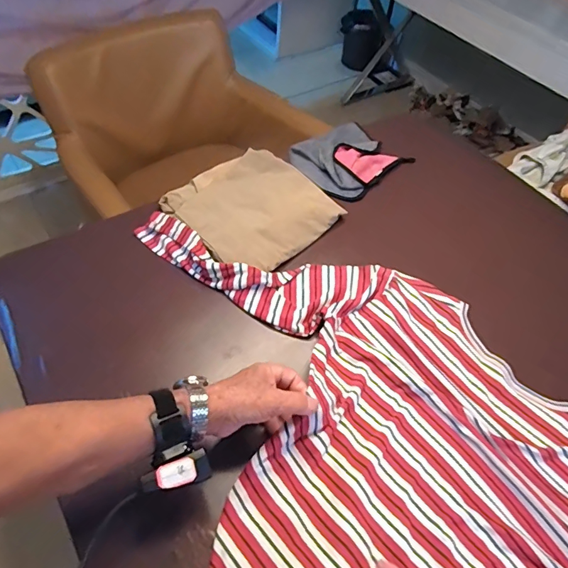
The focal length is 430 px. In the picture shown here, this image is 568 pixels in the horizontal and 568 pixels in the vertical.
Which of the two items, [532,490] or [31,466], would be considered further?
[532,490]

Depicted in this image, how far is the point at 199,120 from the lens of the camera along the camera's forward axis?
1.404 meters

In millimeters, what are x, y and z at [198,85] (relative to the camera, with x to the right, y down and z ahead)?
(-267, -624, 1349)

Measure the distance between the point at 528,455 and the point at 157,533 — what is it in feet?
1.535

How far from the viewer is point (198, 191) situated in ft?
2.612

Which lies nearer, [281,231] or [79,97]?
[281,231]

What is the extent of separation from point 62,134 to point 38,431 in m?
1.033

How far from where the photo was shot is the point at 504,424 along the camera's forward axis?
0.579m

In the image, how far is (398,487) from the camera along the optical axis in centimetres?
52.7

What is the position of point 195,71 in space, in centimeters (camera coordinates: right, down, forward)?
(-27.3, -65.7, 132.9)

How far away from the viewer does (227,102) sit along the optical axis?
139.7 cm

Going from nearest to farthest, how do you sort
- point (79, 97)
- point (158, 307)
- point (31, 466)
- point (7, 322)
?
point (31, 466) < point (7, 322) < point (158, 307) < point (79, 97)

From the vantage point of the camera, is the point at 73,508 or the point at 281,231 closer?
the point at 73,508

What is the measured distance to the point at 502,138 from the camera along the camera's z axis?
2368 mm

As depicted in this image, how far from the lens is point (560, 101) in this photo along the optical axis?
2130 millimetres

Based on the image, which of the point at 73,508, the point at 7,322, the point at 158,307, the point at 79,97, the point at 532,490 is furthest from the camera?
the point at 79,97

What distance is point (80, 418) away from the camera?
1.281 feet

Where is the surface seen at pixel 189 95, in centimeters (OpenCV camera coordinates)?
(-29.7, -59.2, 135.2)

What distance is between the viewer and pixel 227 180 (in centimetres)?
81.6

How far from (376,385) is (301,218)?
0.322 meters

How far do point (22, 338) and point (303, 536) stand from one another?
561mm

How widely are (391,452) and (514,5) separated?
2457mm

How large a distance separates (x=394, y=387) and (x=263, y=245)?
30.4cm
